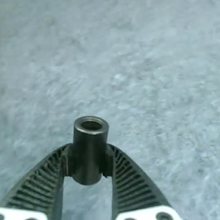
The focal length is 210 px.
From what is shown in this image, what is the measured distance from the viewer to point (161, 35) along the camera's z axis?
0.666 ft

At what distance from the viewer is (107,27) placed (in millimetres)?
215

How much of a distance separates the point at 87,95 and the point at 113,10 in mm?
103

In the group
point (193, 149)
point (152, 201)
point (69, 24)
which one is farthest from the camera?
point (69, 24)

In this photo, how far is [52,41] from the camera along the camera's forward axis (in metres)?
0.22

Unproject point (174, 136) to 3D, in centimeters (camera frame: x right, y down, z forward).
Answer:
(5.1, 2.1, 16.5)

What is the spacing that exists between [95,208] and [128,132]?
0.06m

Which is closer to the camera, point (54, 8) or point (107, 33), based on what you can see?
point (107, 33)

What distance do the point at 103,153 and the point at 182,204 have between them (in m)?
0.08

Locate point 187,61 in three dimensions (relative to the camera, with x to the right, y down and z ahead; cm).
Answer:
(6.9, -4.3, 18.9)

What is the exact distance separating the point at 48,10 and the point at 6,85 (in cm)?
10.2

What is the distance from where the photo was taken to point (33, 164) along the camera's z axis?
6.75 inches

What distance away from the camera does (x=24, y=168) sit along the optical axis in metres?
0.17

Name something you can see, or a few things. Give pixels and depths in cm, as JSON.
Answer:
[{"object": "dark sleeve", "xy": [90, 148], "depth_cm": 10.8}]

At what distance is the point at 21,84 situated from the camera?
20.4 cm

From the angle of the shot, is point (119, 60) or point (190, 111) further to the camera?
point (119, 60)

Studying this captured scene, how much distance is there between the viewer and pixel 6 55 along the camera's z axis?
0.724 ft

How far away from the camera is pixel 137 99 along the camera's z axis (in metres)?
0.18
